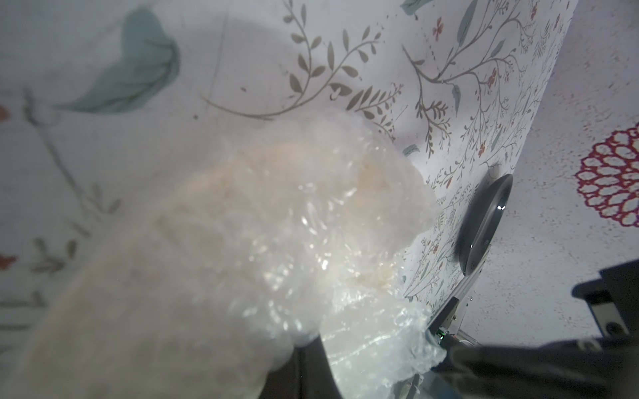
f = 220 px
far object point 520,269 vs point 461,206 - point 520,269
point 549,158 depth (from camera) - 428 millimeters
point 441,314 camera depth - 395 millimeters
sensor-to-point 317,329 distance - 82 millimeters
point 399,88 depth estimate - 127 millimeters
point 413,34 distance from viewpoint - 119 millimeters
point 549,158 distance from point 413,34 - 513 millimeters
